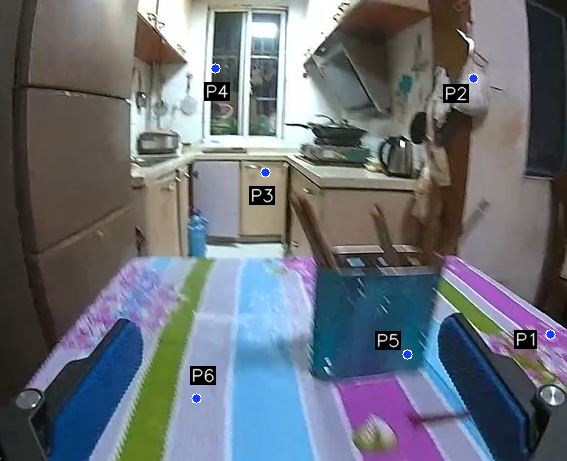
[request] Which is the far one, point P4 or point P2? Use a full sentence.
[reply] Looking at point P4 and point P2, the one further back is point P4.
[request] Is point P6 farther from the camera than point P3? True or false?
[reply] False
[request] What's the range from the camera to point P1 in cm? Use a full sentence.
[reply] Seen from the camera, point P1 lies at a depth of 43 cm.
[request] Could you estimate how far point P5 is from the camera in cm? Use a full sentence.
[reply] Relative to the camera, point P5 sits at a depth of 38 cm.
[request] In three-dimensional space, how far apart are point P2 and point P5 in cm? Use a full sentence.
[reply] Point P5 lies at a distance from point P2 of about 126 cm.
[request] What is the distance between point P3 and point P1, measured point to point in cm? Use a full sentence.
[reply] The estimated distance from point P1 to point P3 is 265 cm.
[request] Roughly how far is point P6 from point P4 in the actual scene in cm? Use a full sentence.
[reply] A string stretched from point P6 to point P4 would measure 337 cm.
